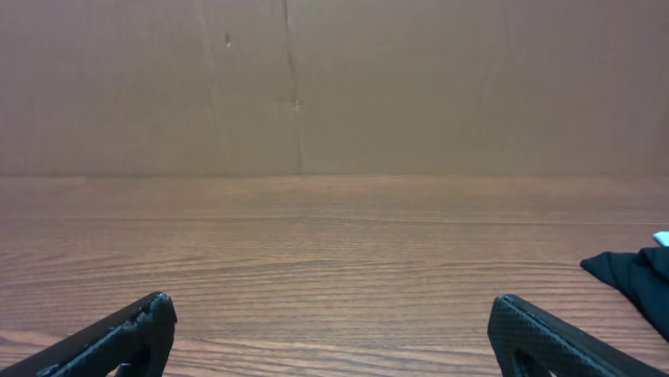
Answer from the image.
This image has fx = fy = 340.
> What is the forward (approach-axis) distance from the jaw tips to the cloth located at (635, 272)?
A) 10.9cm
B) 69.5cm
C) 20.2cm
D) 37.5cm
C)
> Gripper needs to go left or right to reach the cloth located at (635, 272)?
A) left
B) right
B)
